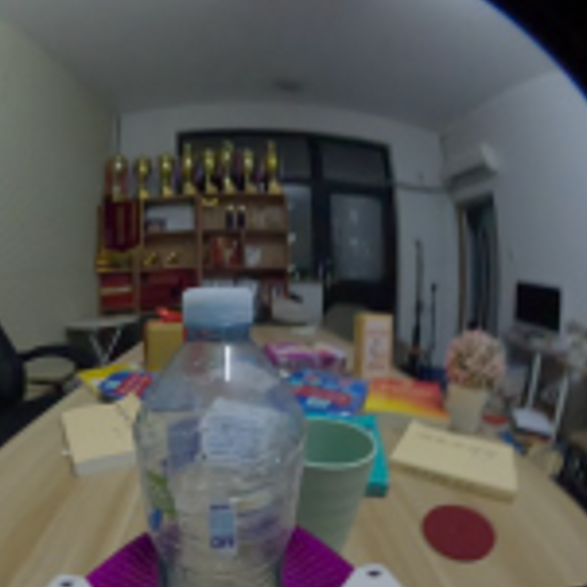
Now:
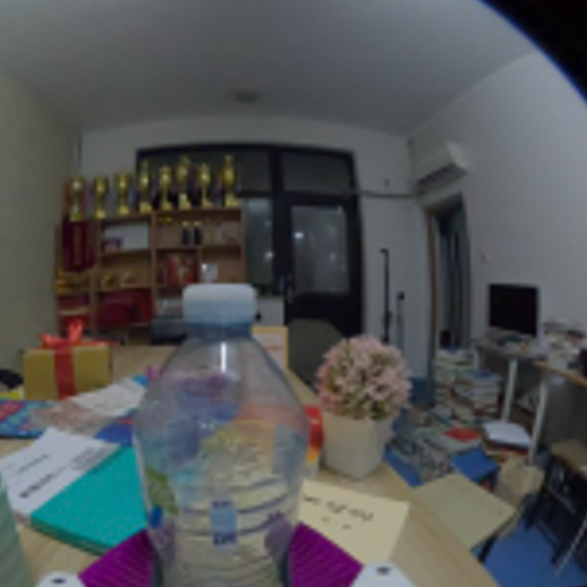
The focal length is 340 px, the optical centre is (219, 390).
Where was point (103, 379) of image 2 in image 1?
hidden
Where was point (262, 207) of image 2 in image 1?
[302, 194]
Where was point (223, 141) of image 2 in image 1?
[263, 128]
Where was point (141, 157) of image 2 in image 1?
[183, 140]
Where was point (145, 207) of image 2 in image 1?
[189, 190]
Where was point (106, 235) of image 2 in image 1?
[149, 215]
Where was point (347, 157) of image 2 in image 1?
[383, 149]
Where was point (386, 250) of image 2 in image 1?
[420, 242]
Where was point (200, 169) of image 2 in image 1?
[243, 154]
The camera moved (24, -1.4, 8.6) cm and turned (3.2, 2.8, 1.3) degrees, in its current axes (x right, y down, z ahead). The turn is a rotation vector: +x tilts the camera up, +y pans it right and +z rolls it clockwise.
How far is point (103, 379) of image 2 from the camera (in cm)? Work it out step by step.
Same point in image 1: hidden, so can't triangulate
Depth by eye ≈ 74.3 cm
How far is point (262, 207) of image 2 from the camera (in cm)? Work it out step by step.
Same point in image 1: (302, 194)
Lens distortion: too large to triangulate
Depth by eye ≈ 318.3 cm
